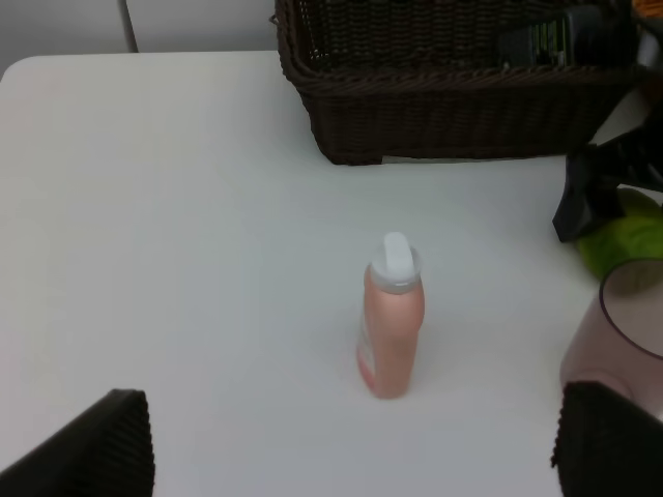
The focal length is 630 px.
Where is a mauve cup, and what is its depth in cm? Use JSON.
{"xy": [615, 351], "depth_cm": 33.5}
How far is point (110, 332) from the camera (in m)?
0.43
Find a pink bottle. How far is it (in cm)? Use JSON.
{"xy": [392, 320], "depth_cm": 34.1}
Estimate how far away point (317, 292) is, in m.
0.45
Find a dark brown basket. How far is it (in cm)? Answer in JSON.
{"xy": [397, 78], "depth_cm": 45.1}
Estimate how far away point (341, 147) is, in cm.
51.5
